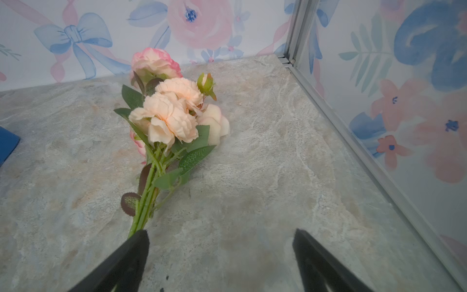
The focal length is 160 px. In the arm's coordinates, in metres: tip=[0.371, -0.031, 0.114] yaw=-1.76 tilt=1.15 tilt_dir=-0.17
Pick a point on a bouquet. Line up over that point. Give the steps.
Bouquet: at (179, 127)
Going straight down, the gripper lands at: (227, 262)
Gap right in the picture ≈ -0.052 m
Gap up in the picture ≈ 0.108 m
Picture right, in the arm's axes = (cos(yaw), sin(yaw)) = (cos(-1.76), sin(-1.76)) = (-0.188, -0.982)
Picture up, in the arm's axes = (-sin(yaw), cos(yaw)) = (0.982, -0.188)
Move = gap right × picture right + gap up × picture up = -0.052 × (-0.188, -0.982) + 0.108 × (0.982, -0.188) = (0.116, 0.031) m
New position = tip + move = (0.371, -0.031) + (0.116, 0.031) = (0.487, 0.000) m
Length of the move = √(0.116² + 0.031²) = 0.120 m
Lined up before moving (within 0.02 m)? 0.120 ≥ 0.02, so no
